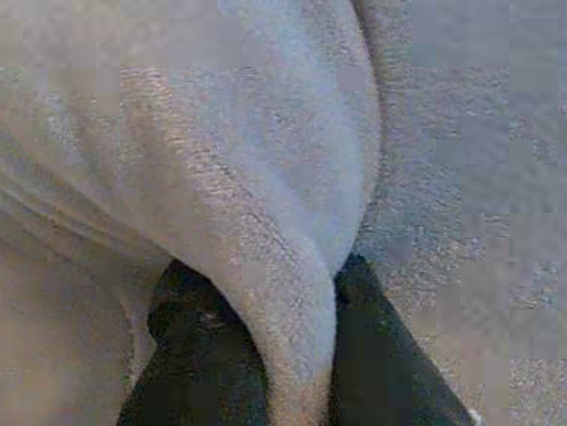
Input: which is nearer, the spot at pixel 60,175 or the spot at pixel 37,324
Output: the spot at pixel 60,175
Input: Distance, the spot at pixel 260,49 to the spot at pixel 525,25 (mm)?
Output: ~34 millimetres
Input: How far off is the spot at pixel 131,419 from whoever took this picture (mm)?
Output: ~63 millimetres
Input: distance from camera to the spot at pixel 549,422 (mm)?
Output: ~88 millimetres
Input: distance from the spot at pixel 60,175 to the spot at pixel 549,422 (mm)?
Output: ~73 millimetres
Input: Depth estimate for the spot at pixel 525,25, please. Use mm.
Output: ~79 millimetres
Input: the camera and the spot at pixel 260,49 less than 100 millimetres apart? Write 1 for yes and 0 for no.
Output: 1
Input: The spot at pixel 37,324 to the spot at pixel 336,162, how far (mm)?
Output: ~67 millimetres
